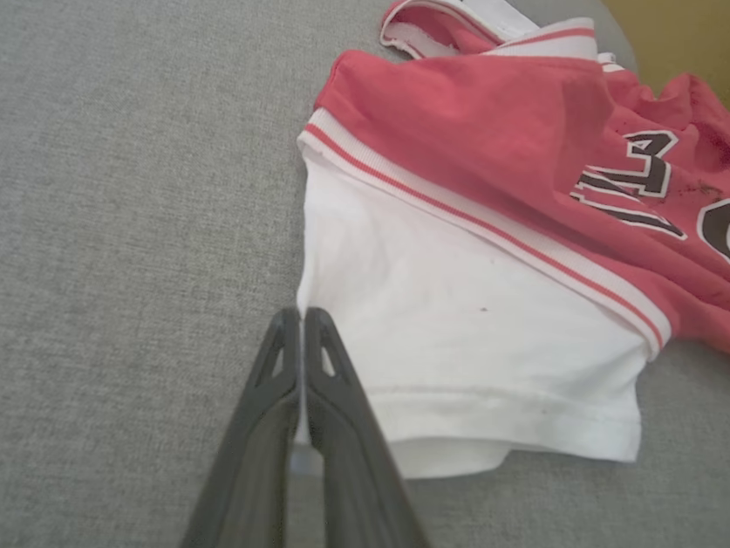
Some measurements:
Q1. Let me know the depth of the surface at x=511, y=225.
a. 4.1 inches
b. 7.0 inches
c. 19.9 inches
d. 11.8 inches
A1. b. 7.0 inches

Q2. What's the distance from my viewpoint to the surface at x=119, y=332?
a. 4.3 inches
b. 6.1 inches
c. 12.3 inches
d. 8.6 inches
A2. a. 4.3 inches

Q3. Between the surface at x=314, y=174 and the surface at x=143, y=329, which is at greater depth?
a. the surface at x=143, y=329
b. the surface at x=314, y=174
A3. b. the surface at x=314, y=174

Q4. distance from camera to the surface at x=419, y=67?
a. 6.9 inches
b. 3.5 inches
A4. a. 6.9 inches

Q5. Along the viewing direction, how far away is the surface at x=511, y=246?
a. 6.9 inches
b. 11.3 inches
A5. a. 6.9 inches

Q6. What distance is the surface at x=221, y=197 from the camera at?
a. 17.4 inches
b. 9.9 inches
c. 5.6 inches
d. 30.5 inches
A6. c. 5.6 inches

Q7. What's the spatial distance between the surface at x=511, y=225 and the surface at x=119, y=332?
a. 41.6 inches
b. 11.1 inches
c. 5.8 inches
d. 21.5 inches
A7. c. 5.8 inches

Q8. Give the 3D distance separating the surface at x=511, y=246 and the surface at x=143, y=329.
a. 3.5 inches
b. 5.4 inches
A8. b. 5.4 inches

